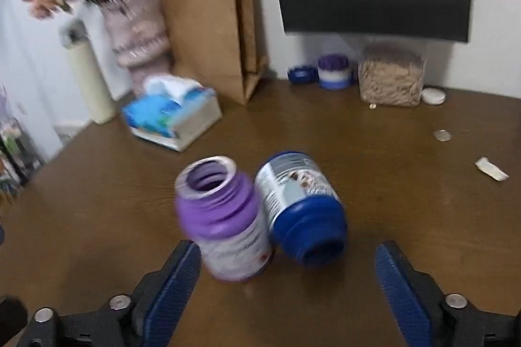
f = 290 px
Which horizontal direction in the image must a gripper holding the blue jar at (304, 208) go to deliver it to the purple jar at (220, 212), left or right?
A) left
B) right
A) left

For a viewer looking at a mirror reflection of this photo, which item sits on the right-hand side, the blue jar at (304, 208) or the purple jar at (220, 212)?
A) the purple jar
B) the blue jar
A) the purple jar

